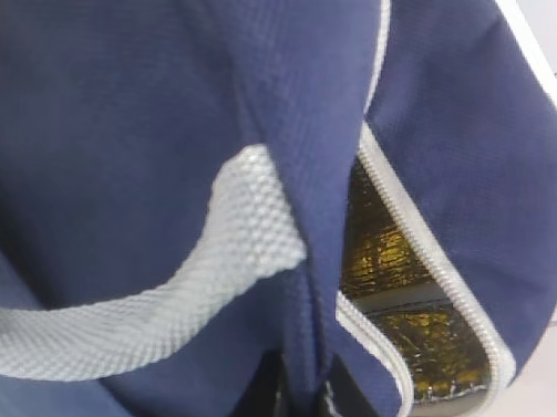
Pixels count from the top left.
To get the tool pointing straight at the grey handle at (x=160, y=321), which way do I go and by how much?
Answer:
1.0 in left and 1.0 in up, roughly.
